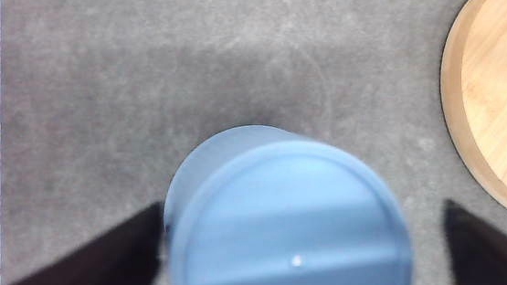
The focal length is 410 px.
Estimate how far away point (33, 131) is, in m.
0.188
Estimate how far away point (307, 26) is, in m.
0.219
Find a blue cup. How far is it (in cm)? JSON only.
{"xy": [289, 243], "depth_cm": 9.4}
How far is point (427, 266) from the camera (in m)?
0.213
